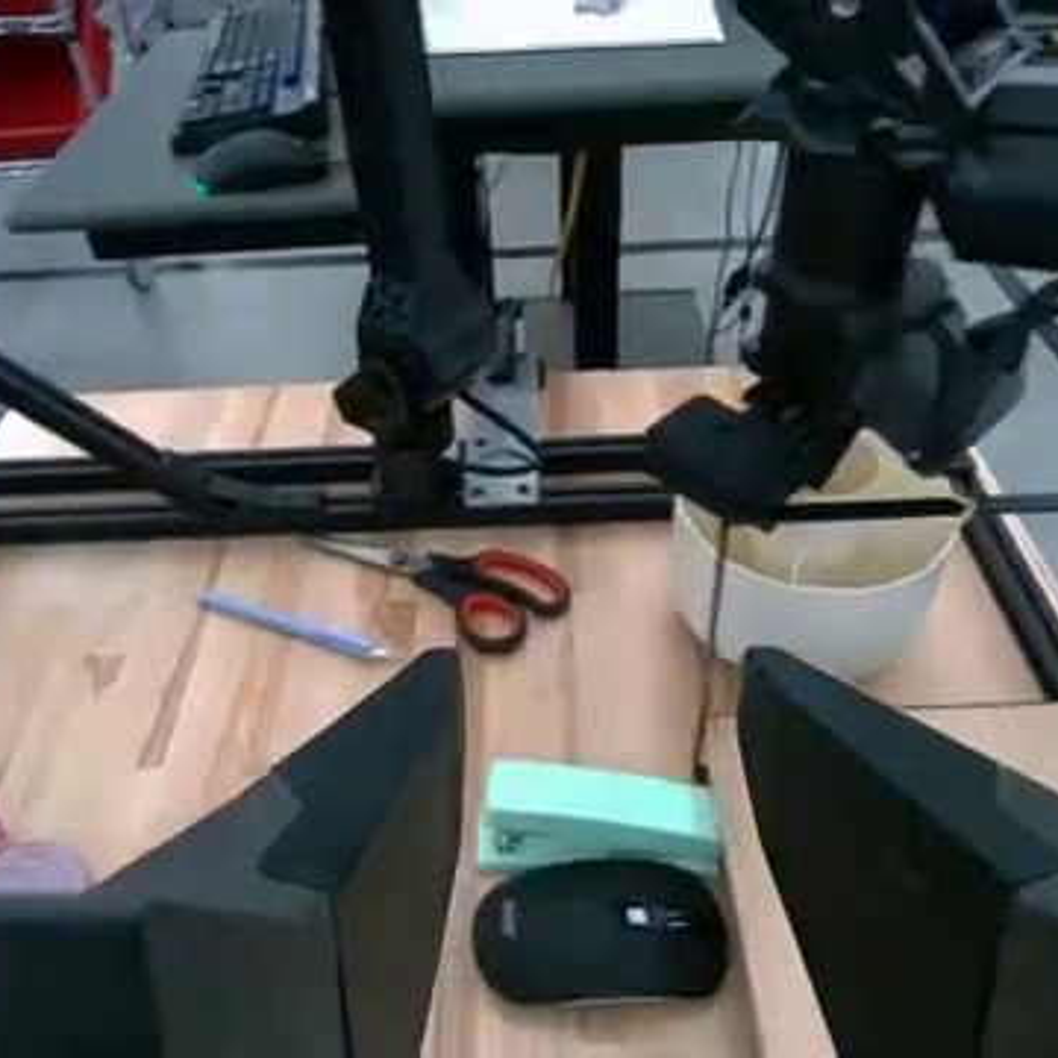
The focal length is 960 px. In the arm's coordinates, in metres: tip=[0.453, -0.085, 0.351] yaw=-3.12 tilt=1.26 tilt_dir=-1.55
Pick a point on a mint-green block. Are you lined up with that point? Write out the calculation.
Mint-green block: pixel (601, 809)
Going straight down, the gripper lands: below the image
Gap right in the image ~ 0.022 m
Gap up in the image ~ 0.192 m
Image right, in the arm's axes = (cos(yaw), sin(yaw)) = (cos(-3.12), sin(-3.12)) = (-1.000, -0.022)
Image up, in the arm's axes = (-sin(yaw), cos(yaw)) = (0.022, -1.000)
Move = gap right * image right + gap up * image up = 0.022 * (-1.000, -0.022) + 0.192 * (0.022, -1.000) = (-0.018, -0.192) m
Target = tip + move = (0.453, -0.085) + (-0.018, -0.192) = (0.435, -0.277) m
Length of the move = sqrt((-0.018)**2 + (-0.192)**2) = 0.193 m
Lined up (within 0.02 m)? 0.193 >= 0.02, so no
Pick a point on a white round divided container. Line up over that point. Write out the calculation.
White round divided container: pixel (815, 618)
Going straight down, the gripper lands: below the image
Gap right in the image ~ 0.141 m
Gap up in the image ~ 0.291 m
Image right, in the arm's axes = (cos(yaw), sin(yaw)) = (cos(-3.12), sin(-3.12)) = (-1.000, -0.022)
Image up, in the arm's axes = (-sin(yaw), cos(yaw)) = (0.022, -1.000)
Move = gap right * image right + gap up * image up = 0.141 * (-1.000, -0.022) + 0.291 * (0.022, -1.000) = (-0.135, -0.294) m
Target = tip + move = (0.453, -0.085) + (-0.135, -0.294) = (0.318, -0.379) m
Length of the move = sqrt((-0.135)**2 + (-0.294)**2) = 0.324 m
Lined up to begin with (within 0.02 m)? 0.324 >= 0.02, so no
